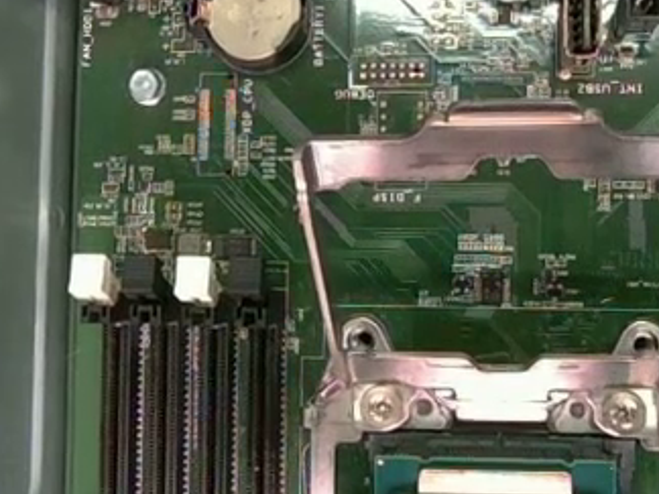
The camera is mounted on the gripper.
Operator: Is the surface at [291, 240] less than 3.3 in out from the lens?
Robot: no
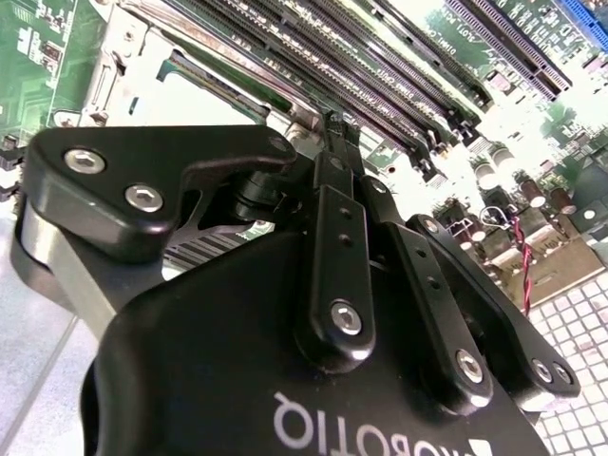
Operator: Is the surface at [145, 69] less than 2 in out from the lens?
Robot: no
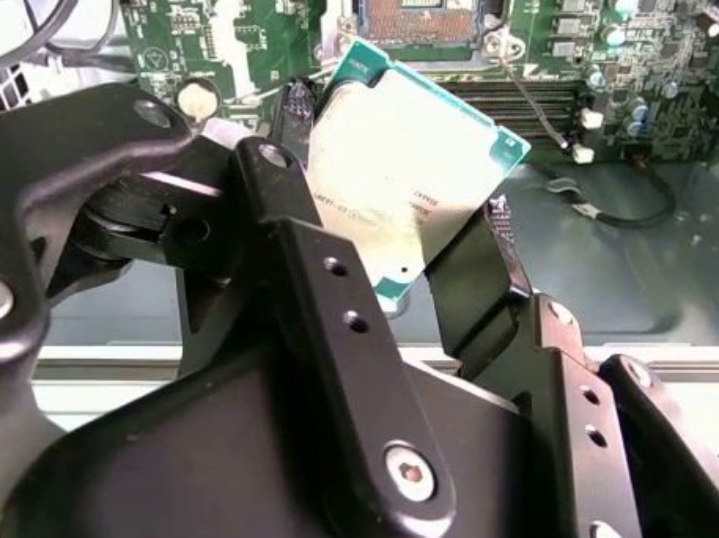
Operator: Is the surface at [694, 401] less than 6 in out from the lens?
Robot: no
